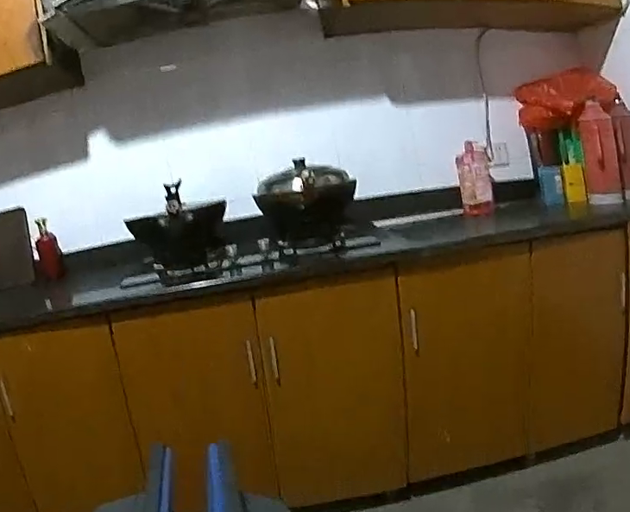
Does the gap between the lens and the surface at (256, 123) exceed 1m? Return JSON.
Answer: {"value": true}
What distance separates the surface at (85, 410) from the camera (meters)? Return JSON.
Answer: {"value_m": 1.307}
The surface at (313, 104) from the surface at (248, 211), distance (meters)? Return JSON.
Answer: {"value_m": 0.460}
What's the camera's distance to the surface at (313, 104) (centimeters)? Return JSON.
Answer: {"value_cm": 187.3}
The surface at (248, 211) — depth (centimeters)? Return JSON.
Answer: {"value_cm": 187.8}
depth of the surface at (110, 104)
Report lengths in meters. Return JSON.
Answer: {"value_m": 1.774}
